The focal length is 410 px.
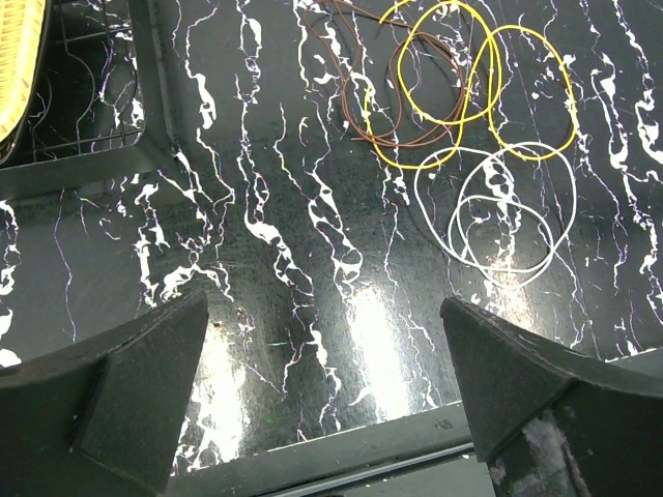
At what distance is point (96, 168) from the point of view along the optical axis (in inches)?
11.62

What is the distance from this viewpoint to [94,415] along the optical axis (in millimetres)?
74

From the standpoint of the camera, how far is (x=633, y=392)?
0.062m

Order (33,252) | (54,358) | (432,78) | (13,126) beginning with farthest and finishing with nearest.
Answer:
(432,78)
(33,252)
(13,126)
(54,358)

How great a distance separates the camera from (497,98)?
0.382 meters

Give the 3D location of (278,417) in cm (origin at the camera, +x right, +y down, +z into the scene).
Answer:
(-4.4, 13.2, 32.2)

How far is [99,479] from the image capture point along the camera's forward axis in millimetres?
78

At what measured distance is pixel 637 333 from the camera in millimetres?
362

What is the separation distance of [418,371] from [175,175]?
0.864ft

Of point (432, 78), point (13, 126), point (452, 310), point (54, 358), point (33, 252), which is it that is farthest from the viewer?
point (432, 78)

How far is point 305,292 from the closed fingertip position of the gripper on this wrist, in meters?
0.191

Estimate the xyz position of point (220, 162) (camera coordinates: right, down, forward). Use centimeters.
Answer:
(-9.7, -7.8, 34.7)

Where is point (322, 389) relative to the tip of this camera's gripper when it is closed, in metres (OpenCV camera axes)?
(-0.006, 0.093, 0.179)

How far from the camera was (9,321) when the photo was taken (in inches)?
12.30

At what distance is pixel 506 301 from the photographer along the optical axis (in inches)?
13.95

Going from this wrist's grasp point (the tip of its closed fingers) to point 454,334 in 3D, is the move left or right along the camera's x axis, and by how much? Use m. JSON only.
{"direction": "right", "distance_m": 0.044}

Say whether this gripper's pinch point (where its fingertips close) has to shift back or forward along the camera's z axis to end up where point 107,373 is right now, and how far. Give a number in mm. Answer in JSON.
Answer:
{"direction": "back", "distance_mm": 71}

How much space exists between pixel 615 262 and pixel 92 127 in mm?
482

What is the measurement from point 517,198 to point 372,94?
0.164 m

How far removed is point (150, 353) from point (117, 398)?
0.66 inches

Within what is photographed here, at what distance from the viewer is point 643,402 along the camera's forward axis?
2.29 inches

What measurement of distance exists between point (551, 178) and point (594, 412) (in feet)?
1.180

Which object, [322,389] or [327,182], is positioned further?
[327,182]

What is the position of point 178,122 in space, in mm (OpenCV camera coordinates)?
(-134, -113, 349)

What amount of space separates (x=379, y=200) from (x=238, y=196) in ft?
0.400

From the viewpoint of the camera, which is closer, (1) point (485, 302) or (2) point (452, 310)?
(2) point (452, 310)

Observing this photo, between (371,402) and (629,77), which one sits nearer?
(371,402)
